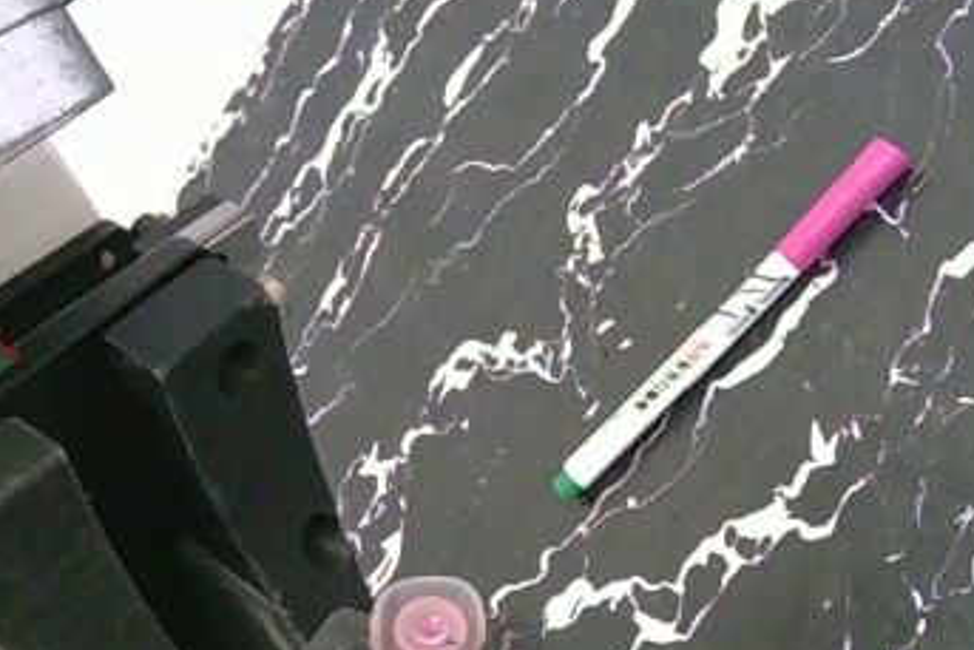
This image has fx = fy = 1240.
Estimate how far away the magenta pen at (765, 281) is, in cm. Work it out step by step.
True size: about 14.1 cm
Edge pixels: (557, 492), (897, 149)
Apparent size = sqrt((897 - 557)^2 + (492 - 149)^2) = 483 px
Depth = focal length * true size / apparent size = 1240 * 14.1 / 483 = 36.2 cm
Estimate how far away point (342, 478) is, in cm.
47.8
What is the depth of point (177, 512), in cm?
18.0
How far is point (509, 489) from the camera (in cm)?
41.8
